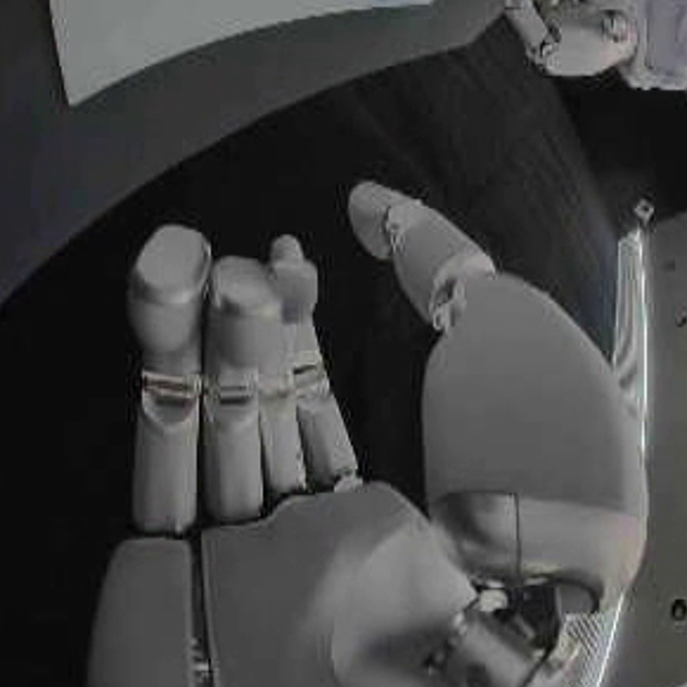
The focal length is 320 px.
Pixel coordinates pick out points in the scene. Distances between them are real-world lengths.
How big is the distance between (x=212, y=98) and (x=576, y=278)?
1.757m

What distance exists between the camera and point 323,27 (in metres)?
0.243

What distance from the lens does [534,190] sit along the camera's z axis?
131.0 cm

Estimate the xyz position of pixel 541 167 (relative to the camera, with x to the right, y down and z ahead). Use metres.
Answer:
(1.075, -0.752, 1.402)

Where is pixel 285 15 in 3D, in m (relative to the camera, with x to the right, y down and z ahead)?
(-0.045, -0.186, 0.176)

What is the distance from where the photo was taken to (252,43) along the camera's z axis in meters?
0.205

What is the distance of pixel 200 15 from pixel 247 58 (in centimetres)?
9.7

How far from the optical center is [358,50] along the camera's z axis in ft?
1.073

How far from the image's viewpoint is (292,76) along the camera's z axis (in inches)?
11.15

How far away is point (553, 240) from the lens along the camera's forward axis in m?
1.303

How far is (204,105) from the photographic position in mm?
225

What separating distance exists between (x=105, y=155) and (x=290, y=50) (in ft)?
0.588

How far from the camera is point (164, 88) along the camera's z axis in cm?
17.8

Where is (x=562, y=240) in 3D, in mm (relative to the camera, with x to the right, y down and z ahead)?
(1131, -406, 1358)

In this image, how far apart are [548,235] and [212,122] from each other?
5.041 feet

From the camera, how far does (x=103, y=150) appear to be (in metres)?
0.173
